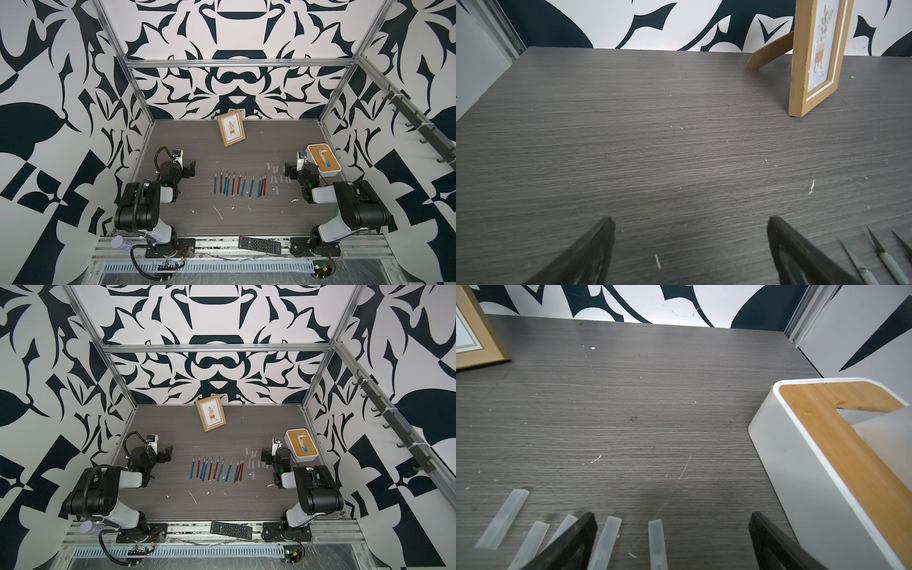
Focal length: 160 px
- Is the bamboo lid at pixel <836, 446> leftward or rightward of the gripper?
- right
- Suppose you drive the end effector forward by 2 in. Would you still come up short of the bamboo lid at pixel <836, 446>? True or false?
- false
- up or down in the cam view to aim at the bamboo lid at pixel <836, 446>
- up
